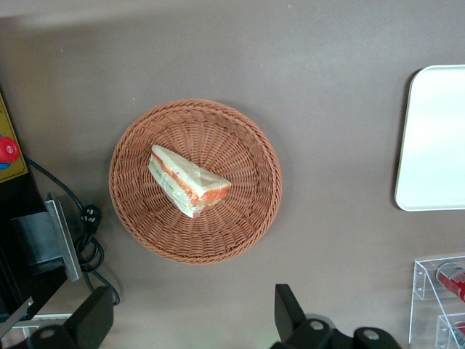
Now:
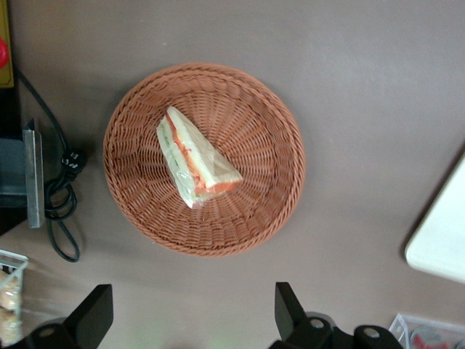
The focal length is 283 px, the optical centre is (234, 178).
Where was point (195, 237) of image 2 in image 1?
[210, 247]
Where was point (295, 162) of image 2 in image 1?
[267, 155]
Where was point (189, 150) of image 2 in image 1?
[177, 173]
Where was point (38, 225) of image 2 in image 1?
[77, 277]
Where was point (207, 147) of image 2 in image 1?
[192, 167]
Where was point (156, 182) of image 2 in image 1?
[162, 211]
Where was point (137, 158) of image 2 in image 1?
[141, 196]
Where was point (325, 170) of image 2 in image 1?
[298, 154]
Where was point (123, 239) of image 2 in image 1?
[152, 270]
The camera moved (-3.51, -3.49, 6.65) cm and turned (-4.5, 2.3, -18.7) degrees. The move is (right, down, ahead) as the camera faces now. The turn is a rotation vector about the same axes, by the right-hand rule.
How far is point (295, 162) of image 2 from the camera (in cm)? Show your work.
In image 1: (267, 155)
Lens distortion: small
Without the rotation = (267, 155) rotated by (4.5, -2.3, 18.7) degrees = (265, 143)
Parallax in x = 265 - 295 = -30 px
Pixels from centre = 265 - 234 = 31 px
Depth = (focal length × move right - pixels from centre × move ahead) / parallax = (283 × (-3.51) - 31 × 6.65) / (-30) = (-993.33 - 206.15) / (-30) = -1199.48 / (-30) = 40.0 cm
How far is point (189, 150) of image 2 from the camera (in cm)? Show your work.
In image 1: (177, 173)
Lens distortion: small
Without the rotation = (177, 173) rotated by (4.5, -2.3, 18.7) degrees = (173, 131)
Parallax in y = 131 - 150 = -19 px
Pixels from centre = 131 - 178 = -47 px
Depth = (focal length × move down - pixels from centre × move ahead) / parallax = (283 × (-3.49) - (-47) × 6.65) / (-19) = (-987.67 - (-312.55)) / (-19) = -675.12 / (-19) = 35.5 cm
